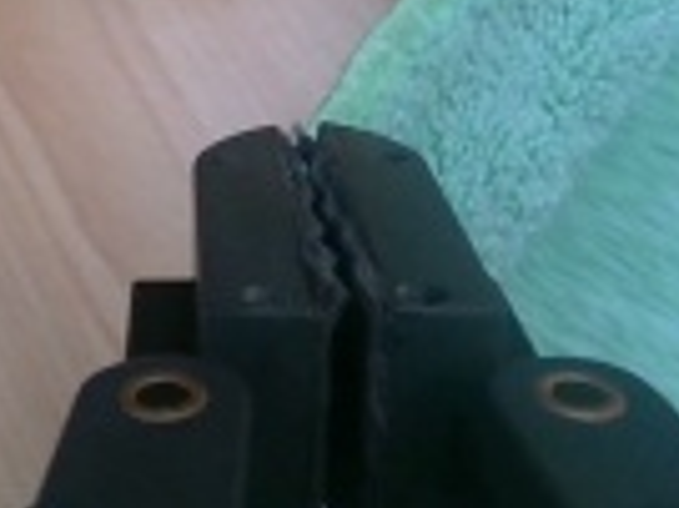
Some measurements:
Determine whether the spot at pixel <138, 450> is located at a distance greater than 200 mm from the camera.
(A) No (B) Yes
A
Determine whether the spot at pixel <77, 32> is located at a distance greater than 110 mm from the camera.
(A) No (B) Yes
B
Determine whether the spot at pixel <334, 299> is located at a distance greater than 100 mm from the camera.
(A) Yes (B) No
B
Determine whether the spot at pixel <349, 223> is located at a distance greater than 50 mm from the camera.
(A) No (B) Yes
B
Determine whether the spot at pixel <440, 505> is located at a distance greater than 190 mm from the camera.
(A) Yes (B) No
B
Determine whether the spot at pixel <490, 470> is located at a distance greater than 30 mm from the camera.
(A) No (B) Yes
B
